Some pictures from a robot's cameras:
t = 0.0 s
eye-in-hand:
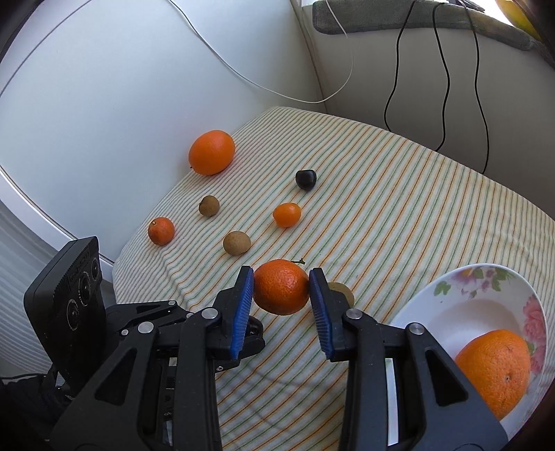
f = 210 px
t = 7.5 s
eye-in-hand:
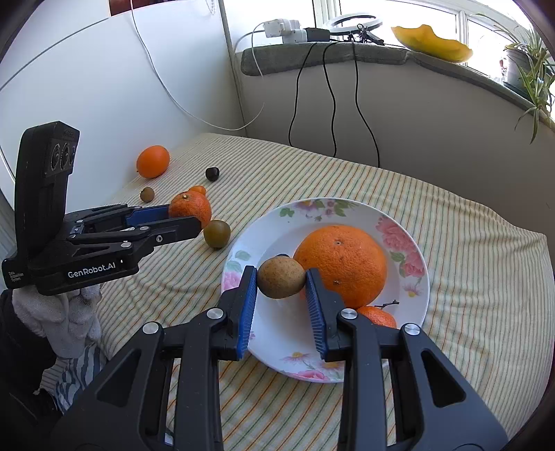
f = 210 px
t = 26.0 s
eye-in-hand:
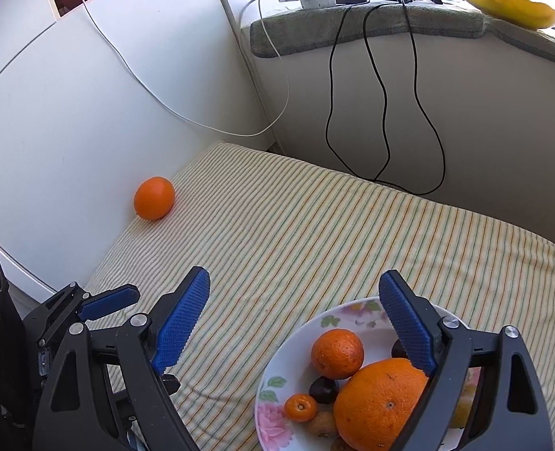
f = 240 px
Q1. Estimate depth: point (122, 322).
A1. Estimated at 26.6 cm.

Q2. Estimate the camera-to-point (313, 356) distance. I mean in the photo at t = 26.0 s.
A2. The camera is 15.2 cm from point (313, 356).

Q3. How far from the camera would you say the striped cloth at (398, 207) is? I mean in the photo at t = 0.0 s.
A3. 18.7 cm or so.

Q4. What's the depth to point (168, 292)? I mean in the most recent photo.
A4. That's 27.8 cm.

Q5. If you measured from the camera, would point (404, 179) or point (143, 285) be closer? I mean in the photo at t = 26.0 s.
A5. Point (143, 285) is closer.

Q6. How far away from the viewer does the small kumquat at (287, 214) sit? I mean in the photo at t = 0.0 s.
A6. Estimated at 21.1 cm.

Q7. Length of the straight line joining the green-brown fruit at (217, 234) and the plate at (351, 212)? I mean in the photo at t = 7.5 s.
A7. 14.5 cm

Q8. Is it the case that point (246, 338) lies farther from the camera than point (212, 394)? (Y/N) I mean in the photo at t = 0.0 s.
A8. Y

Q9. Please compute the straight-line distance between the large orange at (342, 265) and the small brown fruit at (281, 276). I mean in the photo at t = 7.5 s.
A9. 4.6 cm or so.

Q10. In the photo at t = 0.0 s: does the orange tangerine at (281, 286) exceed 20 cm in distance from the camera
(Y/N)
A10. N

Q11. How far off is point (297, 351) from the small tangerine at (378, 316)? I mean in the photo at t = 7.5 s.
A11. I'd say 6.3 cm.

